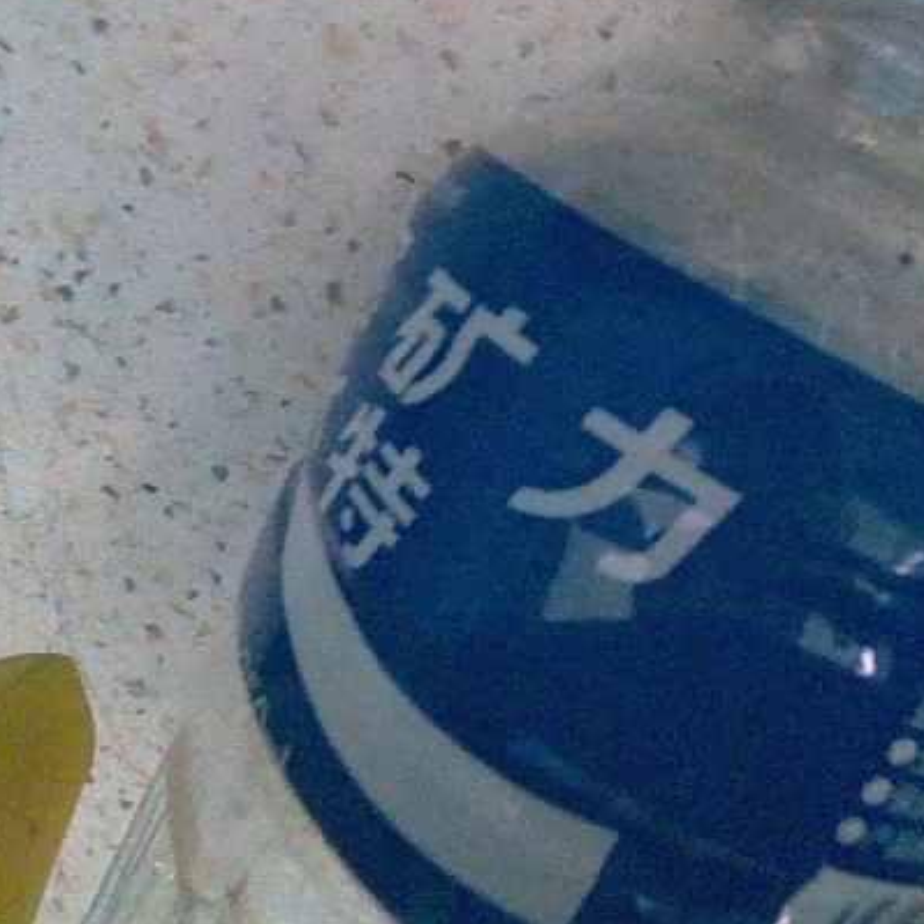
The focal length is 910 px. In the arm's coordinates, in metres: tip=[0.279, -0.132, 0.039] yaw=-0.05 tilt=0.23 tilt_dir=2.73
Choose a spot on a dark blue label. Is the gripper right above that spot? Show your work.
Dark blue label: pixel (693, 584)
Spot straight below the gripper: (567, 554)
Gap right in the picture ≈ 0.016 m
Gap up in the picture ≈ 0.038 m, after correcting for the viewing angle (in raw pixels, the point is below the landing spot)
Picture right, in the arm's axes = (cos(yaw), sin(yaw)) = (cos(-0.05), sin(-0.05)) = (0.999, -0.050)
Picture up, in the arm's axes = (-sin(yaw), cos(yaw)) = (0.050, 0.999)
Move = gap right * picture right + gap up * picture up = 0.016 * (0.999, -0.050) + 0.038 * (0.050, 0.999) = (0.018, 0.037) m
New position = tip + move = (0.279, -0.132) + (0.018, 0.037) = (0.297, -0.095) m
Distance to move = sqrt(0.018^2 + 0.037^2) = 0.041 m
Lined up (within 0.02 m)? 0.041 >= 0.02, so no
